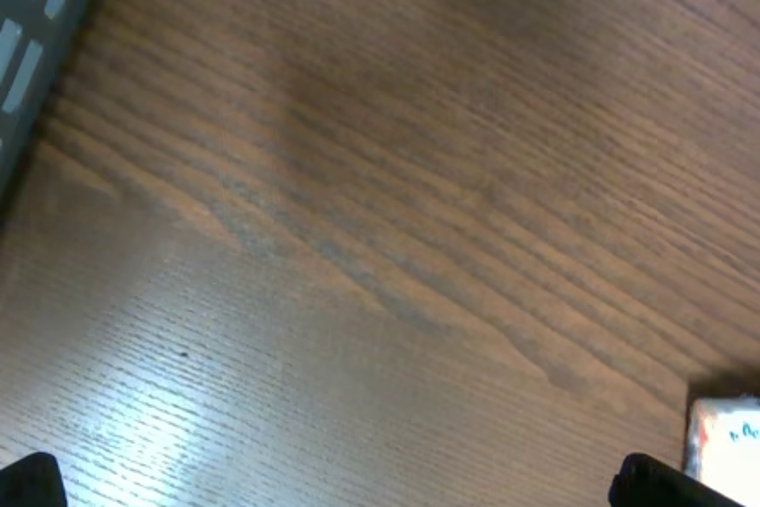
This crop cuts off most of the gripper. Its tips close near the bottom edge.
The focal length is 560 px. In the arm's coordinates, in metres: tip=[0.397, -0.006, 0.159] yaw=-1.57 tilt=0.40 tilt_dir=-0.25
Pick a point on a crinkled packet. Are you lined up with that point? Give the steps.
Crinkled packet: pixel (752, 434)
Going straight down, the gripper lands at: (293, 338)
Gap right in the picture ≈ 0.219 m
Gap up in the picture ≈ -0.043 m
Picture right, in the arm's axes = (cos(yaw), sin(yaw)) = (cos(-1.57), sin(-1.57)) = (0.001, -1.000)
Picture up, in the arm's axes = (-sin(yaw), cos(yaw)) = (1.000, 0.001)
Move = gap right * picture right + gap up * picture up = 0.219 * (0.001, -1.000) + (-0.043) * (1.000, 0.001) = (-0.043, -0.219) m
New position = tip + move = (0.397, -0.006) + (-0.043, -0.219) = (0.354, -0.225) m
Length of the move = sqrt((-0.043)^2 + (-0.219)^2) = 0.223 m
Lined up (within 0.02 m)? 0.223 >= 0.02, so no
